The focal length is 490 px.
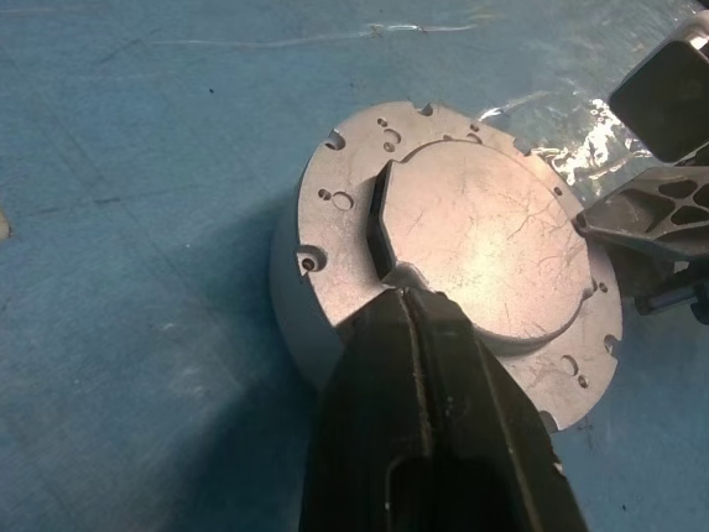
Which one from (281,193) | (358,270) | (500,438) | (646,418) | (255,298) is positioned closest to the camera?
(500,438)

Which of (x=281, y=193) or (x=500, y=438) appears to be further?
(x=281, y=193)

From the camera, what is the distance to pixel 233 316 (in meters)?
0.124

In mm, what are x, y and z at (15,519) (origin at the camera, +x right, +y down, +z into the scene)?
(-60, 45, 85)

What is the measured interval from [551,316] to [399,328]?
0.056 meters

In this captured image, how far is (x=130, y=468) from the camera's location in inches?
3.82

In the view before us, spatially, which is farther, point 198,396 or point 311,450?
point 198,396

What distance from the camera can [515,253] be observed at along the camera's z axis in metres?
0.124

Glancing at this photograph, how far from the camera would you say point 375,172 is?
12.6 centimetres

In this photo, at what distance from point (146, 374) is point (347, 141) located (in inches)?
2.93

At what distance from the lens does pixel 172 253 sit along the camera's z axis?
124mm

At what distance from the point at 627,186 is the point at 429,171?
0.079m

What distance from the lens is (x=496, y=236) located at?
12.4 cm

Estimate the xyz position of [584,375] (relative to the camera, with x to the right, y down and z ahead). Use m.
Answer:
(0.058, 0.028, 0.123)

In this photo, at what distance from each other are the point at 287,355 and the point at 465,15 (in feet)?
0.825

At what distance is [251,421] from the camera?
0.113 meters

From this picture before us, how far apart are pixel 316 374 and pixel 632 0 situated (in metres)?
0.555

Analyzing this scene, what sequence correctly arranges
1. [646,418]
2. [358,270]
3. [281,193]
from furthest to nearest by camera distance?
[646,418]
[281,193]
[358,270]

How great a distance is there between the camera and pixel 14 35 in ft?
0.438

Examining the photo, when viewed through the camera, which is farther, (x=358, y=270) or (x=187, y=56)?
(x=187, y=56)

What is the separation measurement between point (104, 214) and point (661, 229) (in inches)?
6.25

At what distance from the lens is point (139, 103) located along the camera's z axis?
0.467 feet

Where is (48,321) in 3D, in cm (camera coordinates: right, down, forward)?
(-6.6, 1.2, 10.3)
